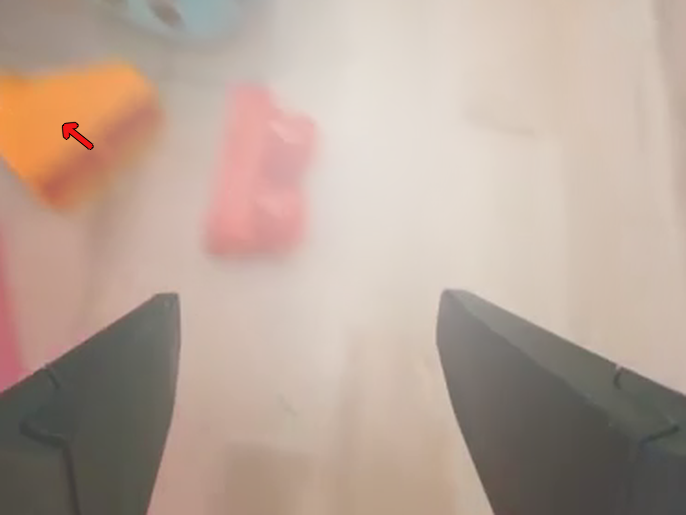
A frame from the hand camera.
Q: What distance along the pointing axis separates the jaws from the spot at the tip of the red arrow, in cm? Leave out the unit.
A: 13.5
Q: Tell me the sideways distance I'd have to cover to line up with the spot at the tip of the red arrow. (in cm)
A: left 8.7
